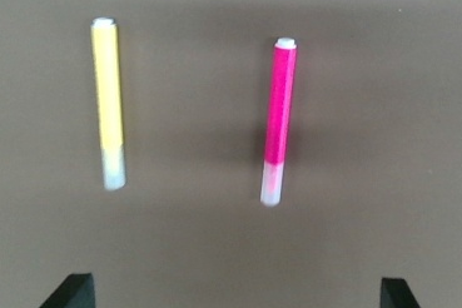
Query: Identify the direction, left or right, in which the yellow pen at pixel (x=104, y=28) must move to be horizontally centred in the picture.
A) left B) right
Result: B
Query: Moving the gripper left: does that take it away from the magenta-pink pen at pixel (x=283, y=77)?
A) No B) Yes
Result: B
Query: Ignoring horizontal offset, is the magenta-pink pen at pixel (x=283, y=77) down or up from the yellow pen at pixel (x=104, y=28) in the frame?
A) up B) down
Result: B
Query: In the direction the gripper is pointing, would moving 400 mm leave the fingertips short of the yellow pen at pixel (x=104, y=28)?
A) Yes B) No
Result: B
